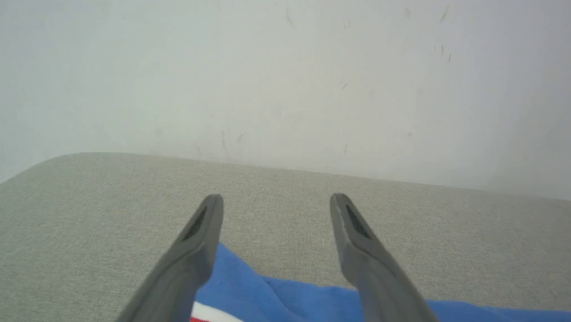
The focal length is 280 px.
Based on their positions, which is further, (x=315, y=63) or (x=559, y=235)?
(x=315, y=63)

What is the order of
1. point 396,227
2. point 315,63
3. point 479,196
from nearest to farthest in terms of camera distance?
point 396,227, point 479,196, point 315,63

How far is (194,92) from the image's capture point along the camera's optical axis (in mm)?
577

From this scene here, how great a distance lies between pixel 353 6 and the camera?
0.471 m

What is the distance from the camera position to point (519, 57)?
49.3 cm

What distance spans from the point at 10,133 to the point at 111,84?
306mm

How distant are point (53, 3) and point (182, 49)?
24.5 centimetres

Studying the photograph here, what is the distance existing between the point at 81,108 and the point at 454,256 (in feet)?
2.410

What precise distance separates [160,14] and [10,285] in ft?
1.521

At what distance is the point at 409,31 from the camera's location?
0.485 m

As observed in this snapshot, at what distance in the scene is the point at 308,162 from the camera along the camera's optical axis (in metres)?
0.640

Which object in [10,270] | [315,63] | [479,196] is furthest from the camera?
[315,63]

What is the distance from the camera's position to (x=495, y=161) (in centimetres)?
60.7

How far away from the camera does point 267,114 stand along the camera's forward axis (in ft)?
1.943

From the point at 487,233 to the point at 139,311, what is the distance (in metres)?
0.399

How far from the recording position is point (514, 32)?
18.60 inches

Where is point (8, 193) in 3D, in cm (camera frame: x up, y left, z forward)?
(-4.1, 35.4, 33.9)

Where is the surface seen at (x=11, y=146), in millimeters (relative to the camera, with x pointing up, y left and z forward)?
(34, 662, 643)

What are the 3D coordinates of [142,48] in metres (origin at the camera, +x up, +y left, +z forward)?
(0.220, 0.279, 0.532)

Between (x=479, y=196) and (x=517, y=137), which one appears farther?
(x=517, y=137)

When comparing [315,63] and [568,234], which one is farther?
[315,63]

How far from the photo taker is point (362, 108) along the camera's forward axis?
1.859 ft

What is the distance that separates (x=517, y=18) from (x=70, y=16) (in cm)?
80.8
